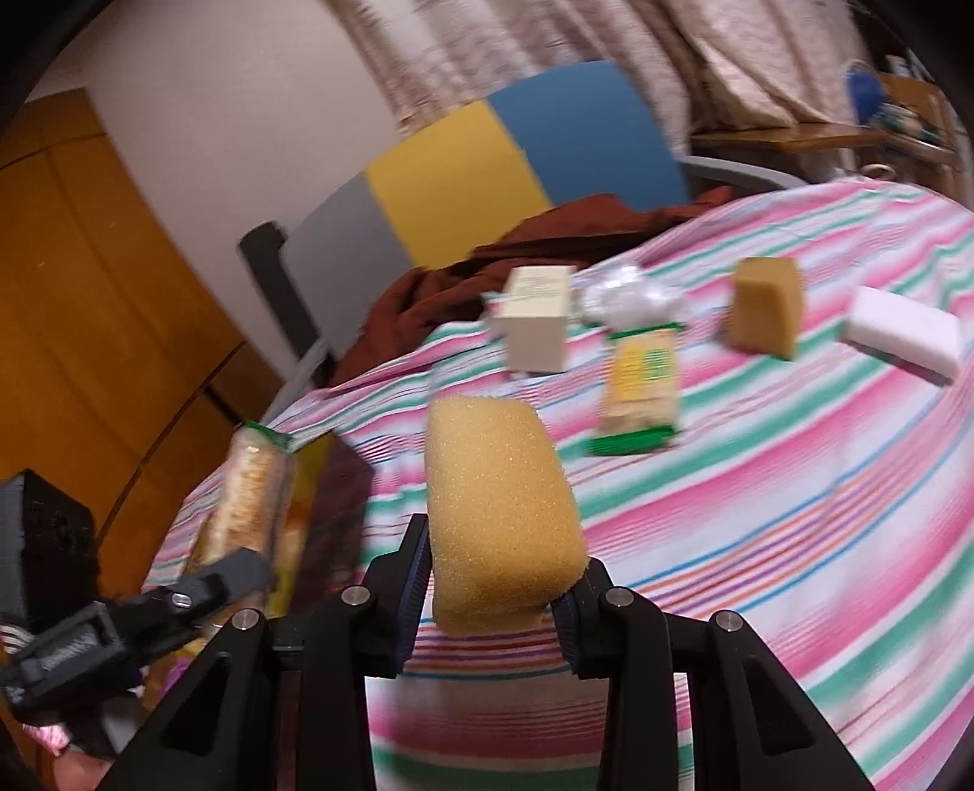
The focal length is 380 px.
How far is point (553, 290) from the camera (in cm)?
27.9
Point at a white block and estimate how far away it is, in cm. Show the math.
Position in the image: (532, 314)
Opposite edges: (493, 314), (568, 320)
Span in the image = sqrt((568 - 493)**2 + (320 - 314)**2) = 75 px
True span ~ 5.4 cm
Depth = focal length * true span / span in the image = 380 * 5.4 / 75 = 27.4 cm
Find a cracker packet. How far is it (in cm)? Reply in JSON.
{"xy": [640, 402], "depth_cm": 19.8}
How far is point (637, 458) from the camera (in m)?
0.192
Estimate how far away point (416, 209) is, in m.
0.825
